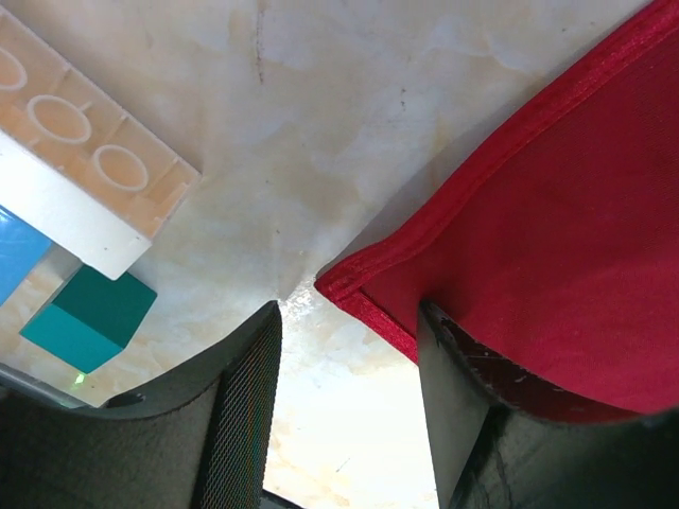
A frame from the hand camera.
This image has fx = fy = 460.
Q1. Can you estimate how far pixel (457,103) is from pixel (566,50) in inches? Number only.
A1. 1.0

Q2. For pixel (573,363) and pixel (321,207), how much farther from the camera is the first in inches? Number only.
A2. 1.0

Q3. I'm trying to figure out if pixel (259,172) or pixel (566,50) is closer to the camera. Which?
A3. pixel (566,50)

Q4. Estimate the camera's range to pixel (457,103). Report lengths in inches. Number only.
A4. 4.2

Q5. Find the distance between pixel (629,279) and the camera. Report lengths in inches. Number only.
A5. 5.1

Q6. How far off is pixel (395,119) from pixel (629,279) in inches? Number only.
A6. 3.3

